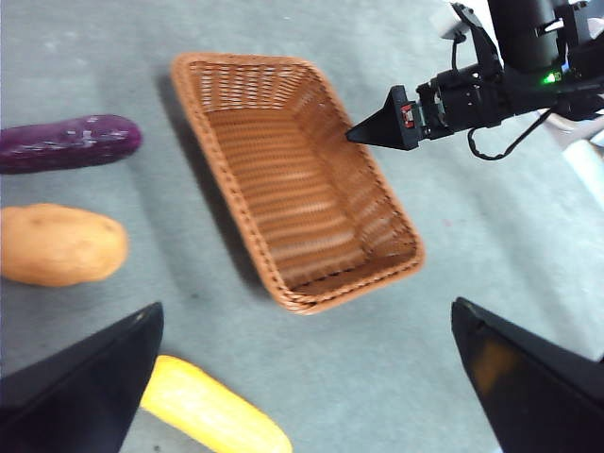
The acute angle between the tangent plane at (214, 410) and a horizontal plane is 7°.
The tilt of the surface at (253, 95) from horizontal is 73°.
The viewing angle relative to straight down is 41°.
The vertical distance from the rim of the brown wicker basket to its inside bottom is 5.9 centimeters.
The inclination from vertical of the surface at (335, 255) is 90°.
